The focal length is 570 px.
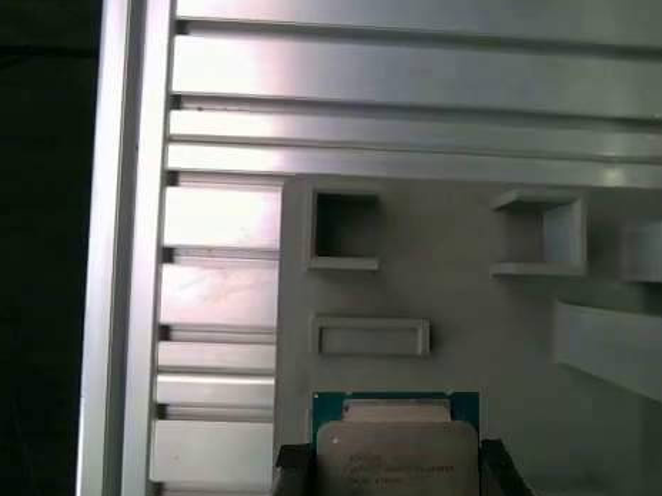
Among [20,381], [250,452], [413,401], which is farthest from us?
[20,381]

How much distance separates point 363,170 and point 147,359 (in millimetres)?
148

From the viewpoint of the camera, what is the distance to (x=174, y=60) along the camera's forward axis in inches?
11.76

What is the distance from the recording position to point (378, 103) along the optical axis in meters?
0.30

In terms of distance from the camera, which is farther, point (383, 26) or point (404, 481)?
point (383, 26)

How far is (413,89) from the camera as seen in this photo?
0.30m

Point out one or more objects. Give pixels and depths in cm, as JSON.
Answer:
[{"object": "cpu", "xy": [391, 492], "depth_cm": 14.7}, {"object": "grey fixture", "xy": [505, 324], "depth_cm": 28.6}]

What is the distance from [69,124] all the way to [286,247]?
103.8 cm

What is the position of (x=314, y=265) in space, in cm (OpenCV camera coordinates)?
(-0.7, 0.8, 24.9)

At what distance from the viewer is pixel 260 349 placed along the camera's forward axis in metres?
0.29

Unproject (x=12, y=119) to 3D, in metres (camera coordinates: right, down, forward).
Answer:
(-0.640, -0.260, 1.162)

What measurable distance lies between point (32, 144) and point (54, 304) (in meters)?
0.33

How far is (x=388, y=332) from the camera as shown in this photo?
0.905 feet

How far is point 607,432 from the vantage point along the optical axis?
0.934ft

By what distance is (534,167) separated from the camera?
0.30 m

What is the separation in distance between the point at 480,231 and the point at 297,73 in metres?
0.13

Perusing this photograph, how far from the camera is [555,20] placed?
0.976 ft

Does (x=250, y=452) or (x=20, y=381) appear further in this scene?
(x=20, y=381)
